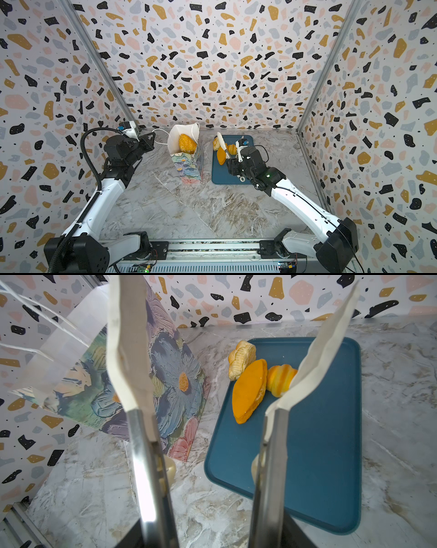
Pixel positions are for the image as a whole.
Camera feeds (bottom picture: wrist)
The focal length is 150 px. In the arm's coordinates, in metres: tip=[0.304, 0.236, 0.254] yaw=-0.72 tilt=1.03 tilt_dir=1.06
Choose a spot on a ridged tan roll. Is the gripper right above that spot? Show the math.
Ridged tan roll: at (241, 360)
Where the gripper would land: (255, 503)
Offset right in the image ≈ 0.014 m, after correcting for the viewing angle (in raw pixels, the point is left of the landing spot)
Offset up in the image ≈ 0.258 m
Image right, in the arm's axes = (cos(yaw), sin(yaw)) = (cos(-0.72), sin(-0.72)) = (0.752, -0.659)
Image up, in the arm's axes = (-sin(yaw), cos(yaw)) = (0.659, 0.752)
Move = offset right * image right + offset up * image up = 0.014 * (0.752, -0.659) + 0.258 * (0.659, 0.752) = (0.181, 0.185) m
Target = tip + move = (0.304, 0.236) + (0.181, 0.185) = (0.485, 0.421) m
Distance to move = sqrt(0.181^2 + 0.185^2) = 0.259 m
Lined up (within 0.02 m)? 0.259 >= 0.02, so no
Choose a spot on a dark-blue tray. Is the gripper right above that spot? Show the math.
Dark-blue tray: at (319, 463)
Where the gripper would land: (255, 503)
Offset right in the image ≈ 0.123 m
Offset up in the image ≈ 0.056 m
Image right, in the arm's axes = (cos(yaw), sin(yaw)) = (cos(-0.72), sin(-0.72)) = (0.752, -0.659)
Image up, in the arm's axes = (-sin(yaw), cos(yaw)) = (0.659, 0.752)
Move = offset right * image right + offset up * image up = 0.123 * (0.752, -0.659) + 0.056 * (0.659, 0.752) = (0.129, -0.039) m
Target = tip + move = (0.304, 0.236) + (0.129, -0.039) = (0.433, 0.197) m
Distance to move = sqrt(0.129^2 + (-0.039)^2) = 0.135 m
Lined up (within 0.02 m)? 0.135 >= 0.02, so no
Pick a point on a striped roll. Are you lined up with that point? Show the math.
Striped roll: at (280, 380)
Where the gripper would land: (255, 503)
Offset right in the image ≈ 0.087 m
Offset up in the image ≈ 0.208 m
Image right, in the arm's axes = (cos(yaw), sin(yaw)) = (cos(-0.72), sin(-0.72)) = (0.752, -0.659)
Image up, in the arm's axes = (-sin(yaw), cos(yaw)) = (0.659, 0.752)
Move = offset right * image right + offset up * image up = 0.087 * (0.752, -0.659) + 0.208 * (0.659, 0.752) = (0.202, 0.099) m
Target = tip + move = (0.304, 0.236) + (0.202, 0.099) = (0.506, 0.335) m
Distance to move = sqrt(0.202^2 + 0.099^2) = 0.225 m
Lined up (within 0.02 m)? 0.225 >= 0.02, so no
